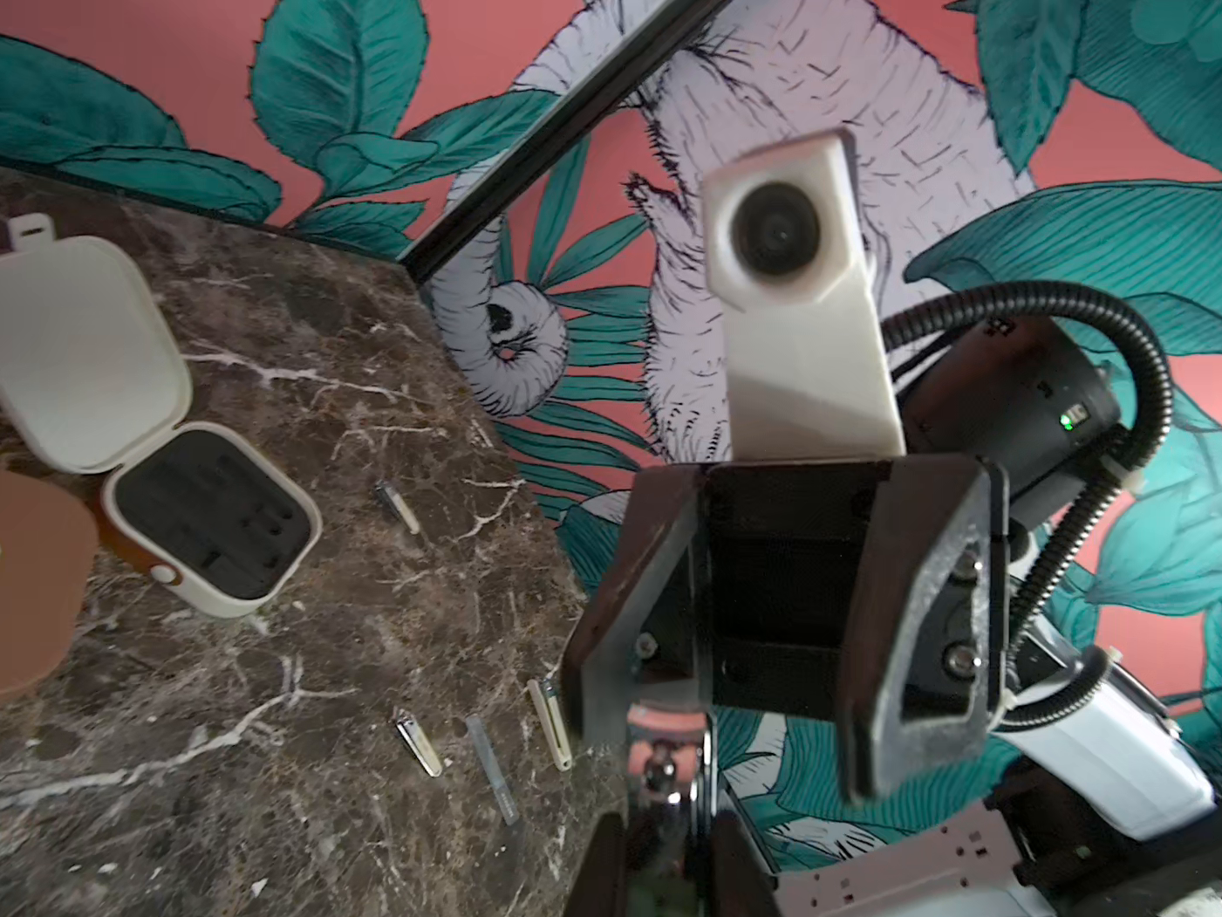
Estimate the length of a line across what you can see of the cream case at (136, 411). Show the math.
Actual span ≈ 9.8 cm
Edge pixels: (60, 469), (189, 372)
Apparent span = √((189 - 60)² + (469 - 372)²) = 161 px
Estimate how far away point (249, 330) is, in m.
0.494
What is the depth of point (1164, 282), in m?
0.587
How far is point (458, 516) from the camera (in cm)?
61.3
